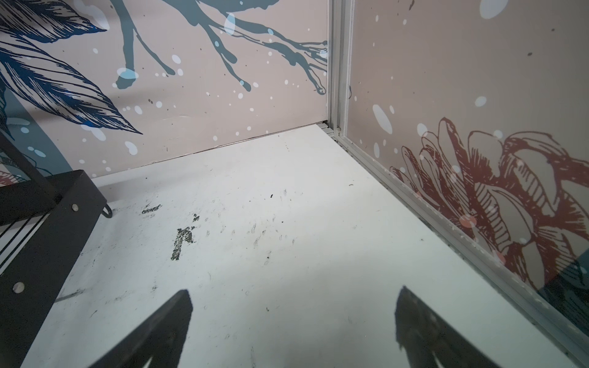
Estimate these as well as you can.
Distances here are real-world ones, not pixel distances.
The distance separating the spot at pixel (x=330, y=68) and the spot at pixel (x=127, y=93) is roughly 40.6cm.
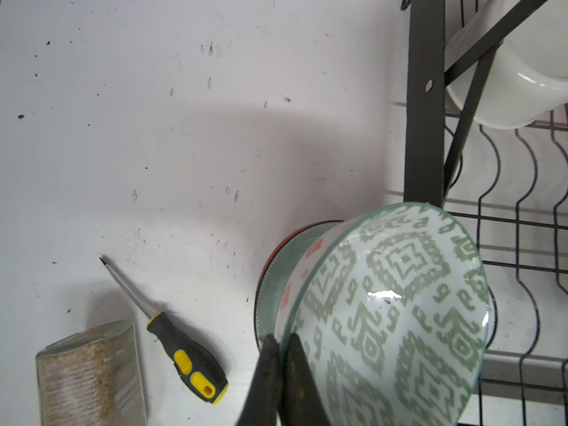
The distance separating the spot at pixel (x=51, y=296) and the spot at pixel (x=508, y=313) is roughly 41.7cm.
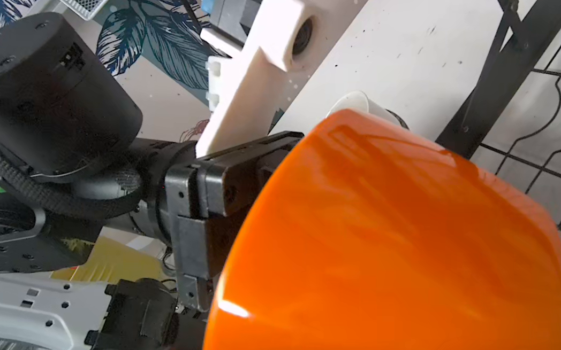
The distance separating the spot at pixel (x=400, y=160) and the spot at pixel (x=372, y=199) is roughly 1.5cm.
